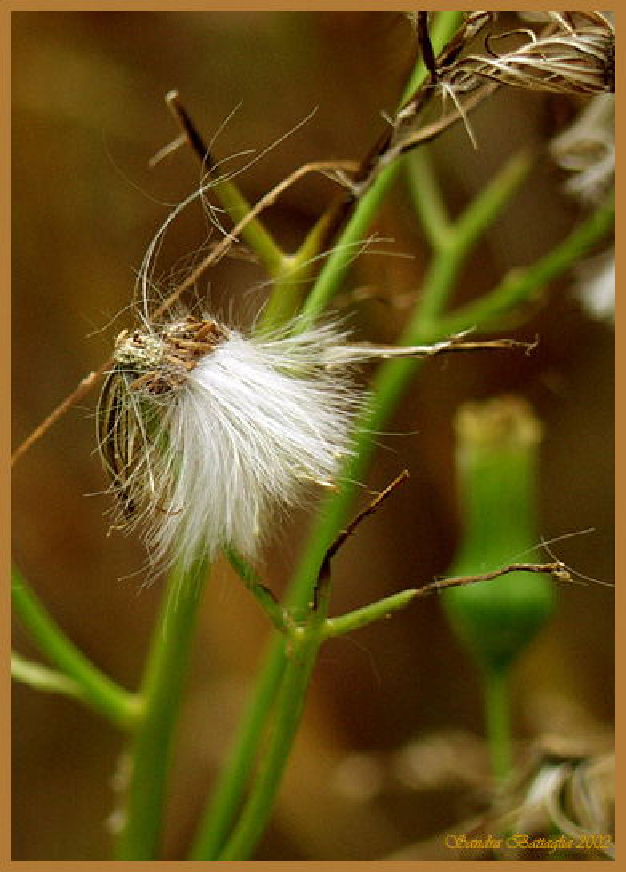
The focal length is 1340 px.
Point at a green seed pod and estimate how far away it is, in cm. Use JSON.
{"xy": [498, 532], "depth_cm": 6.8}
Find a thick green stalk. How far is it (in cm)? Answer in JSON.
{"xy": [160, 714], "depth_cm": 6.2}
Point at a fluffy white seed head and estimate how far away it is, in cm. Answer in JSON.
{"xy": [224, 431], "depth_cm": 5.5}
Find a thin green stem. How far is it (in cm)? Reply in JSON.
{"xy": [372, 196], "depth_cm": 5.9}
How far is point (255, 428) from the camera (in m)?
0.055
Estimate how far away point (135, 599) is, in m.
0.095
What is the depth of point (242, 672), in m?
0.096
